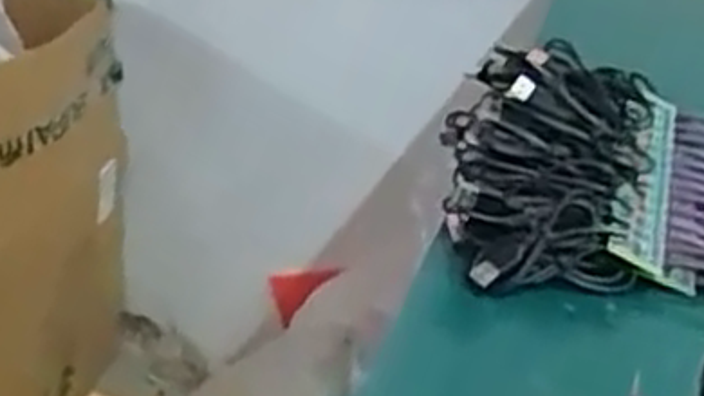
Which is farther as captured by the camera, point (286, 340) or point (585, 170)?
point (286, 340)

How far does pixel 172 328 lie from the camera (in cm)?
177.3

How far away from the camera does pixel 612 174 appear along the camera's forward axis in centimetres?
71.4

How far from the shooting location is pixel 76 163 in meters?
1.497

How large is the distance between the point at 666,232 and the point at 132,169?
1.125 meters

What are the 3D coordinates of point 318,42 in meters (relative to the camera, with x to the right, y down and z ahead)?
(-0.040, -0.186, 1.445)

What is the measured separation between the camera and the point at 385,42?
53.99 inches

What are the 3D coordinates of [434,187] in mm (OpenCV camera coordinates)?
(92, -13, 1413)

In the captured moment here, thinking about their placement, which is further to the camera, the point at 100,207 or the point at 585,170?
the point at 100,207

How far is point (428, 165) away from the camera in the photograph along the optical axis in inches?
55.92

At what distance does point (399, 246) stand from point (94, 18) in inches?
18.29

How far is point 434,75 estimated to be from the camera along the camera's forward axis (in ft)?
4.458

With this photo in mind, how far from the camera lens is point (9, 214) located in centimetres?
138.5

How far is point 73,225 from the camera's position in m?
1.496

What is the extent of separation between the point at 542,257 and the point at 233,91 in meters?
0.943

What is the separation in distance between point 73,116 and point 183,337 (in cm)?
42.9

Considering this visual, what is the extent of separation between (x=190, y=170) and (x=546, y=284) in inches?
41.46

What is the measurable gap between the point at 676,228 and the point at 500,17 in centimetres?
63.0

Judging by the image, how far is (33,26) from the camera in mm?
1478

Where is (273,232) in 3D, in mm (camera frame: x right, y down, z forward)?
(-108, 47, 1653)
